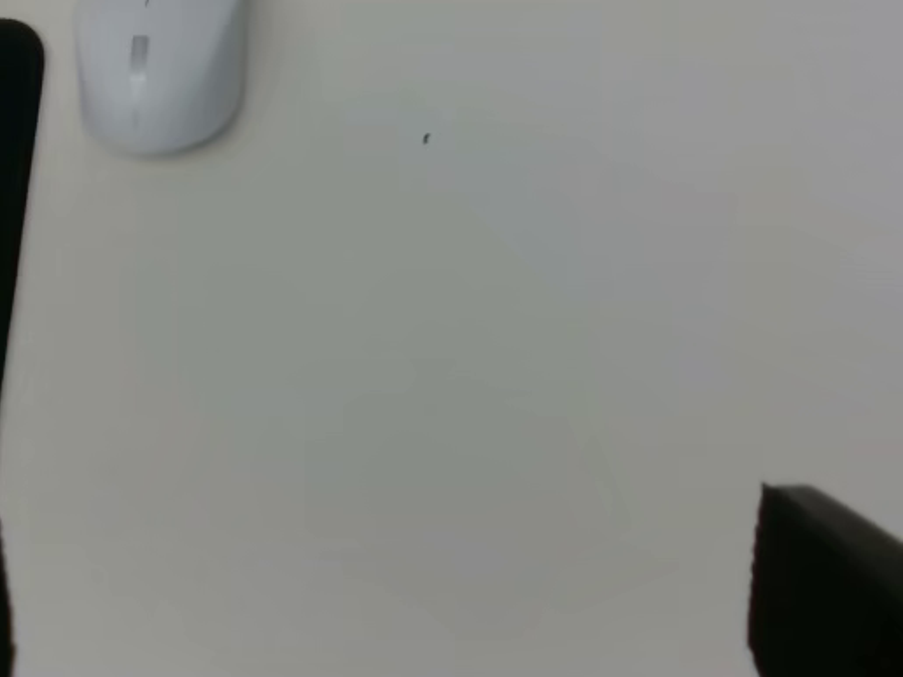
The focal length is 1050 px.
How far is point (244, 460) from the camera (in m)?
0.319
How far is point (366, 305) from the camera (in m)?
0.333
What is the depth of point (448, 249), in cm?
33.8
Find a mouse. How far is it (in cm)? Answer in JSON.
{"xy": [161, 4], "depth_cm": 37.3}
